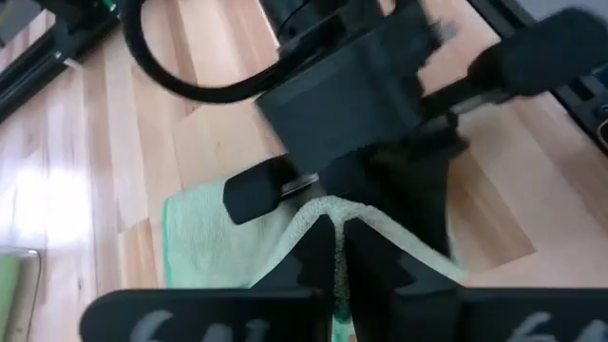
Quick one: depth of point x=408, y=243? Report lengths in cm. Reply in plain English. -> The camera sees point x=408, y=243 at a depth of 11.8 centimeters.
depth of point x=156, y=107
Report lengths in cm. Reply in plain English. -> Measured from the camera, point x=156, y=107 is 33.1 centimeters away.
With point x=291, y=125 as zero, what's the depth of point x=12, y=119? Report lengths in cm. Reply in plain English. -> Point x=12, y=119 sits deeper in the scene than point x=291, y=125, by 35.8 centimeters.
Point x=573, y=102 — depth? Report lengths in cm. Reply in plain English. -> The estimated depth of point x=573, y=102 from the camera is 17.3 centimeters.
